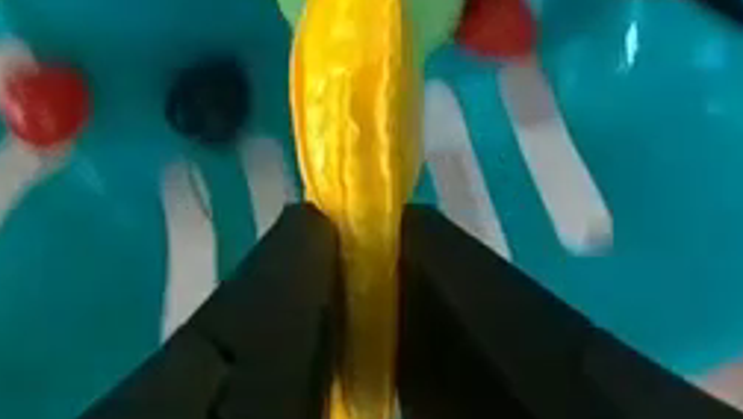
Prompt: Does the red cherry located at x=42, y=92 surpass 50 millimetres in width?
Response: No

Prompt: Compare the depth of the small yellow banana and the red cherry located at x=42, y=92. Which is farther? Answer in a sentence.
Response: As for the small yellow banana and the red cherry located at x=42, y=92, the farther away is the red cherry.

